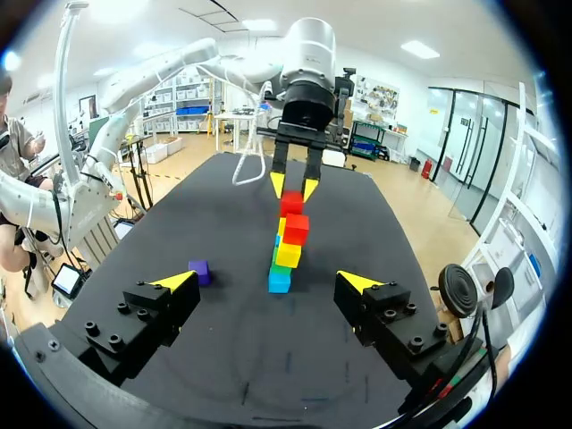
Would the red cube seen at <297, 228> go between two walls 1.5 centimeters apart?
No.

